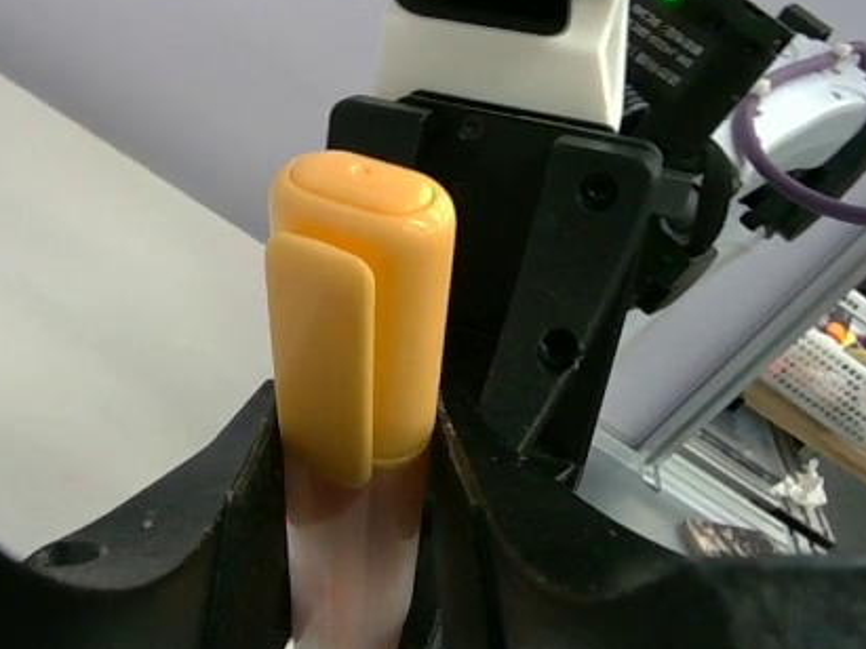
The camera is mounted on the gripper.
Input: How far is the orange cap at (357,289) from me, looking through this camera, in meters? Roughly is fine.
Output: 0.10m, roughly.
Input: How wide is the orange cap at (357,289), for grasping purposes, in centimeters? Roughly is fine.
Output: Just about 2cm.
